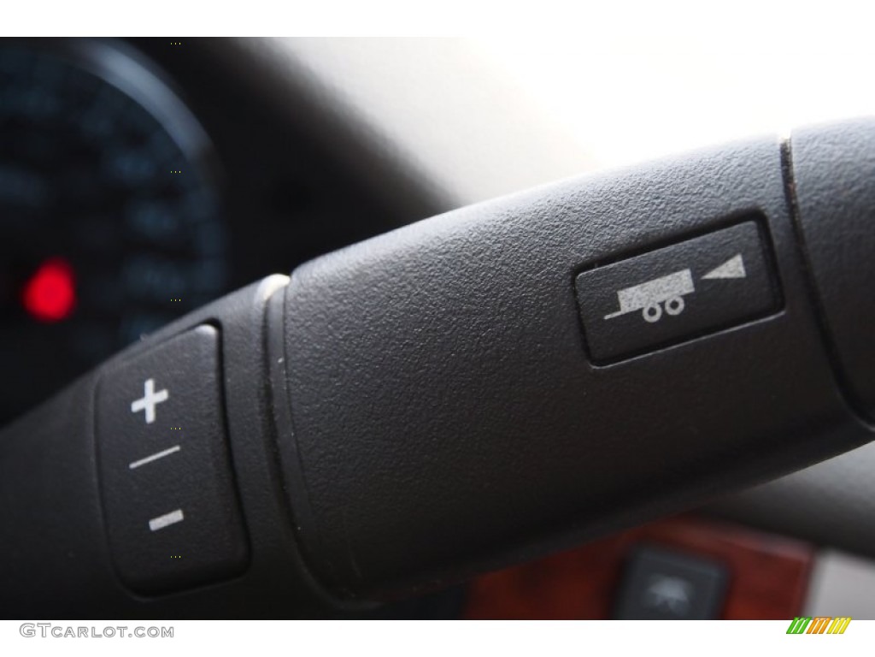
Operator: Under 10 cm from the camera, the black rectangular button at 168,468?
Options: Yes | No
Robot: No
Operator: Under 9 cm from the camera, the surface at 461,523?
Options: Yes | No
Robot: No
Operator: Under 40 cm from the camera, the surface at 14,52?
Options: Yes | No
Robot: Yes
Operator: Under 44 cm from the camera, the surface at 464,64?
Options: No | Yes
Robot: Yes
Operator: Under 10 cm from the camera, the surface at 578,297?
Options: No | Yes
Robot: No
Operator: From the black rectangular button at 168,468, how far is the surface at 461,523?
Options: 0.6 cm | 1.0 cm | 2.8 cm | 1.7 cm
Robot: 2.8 cm
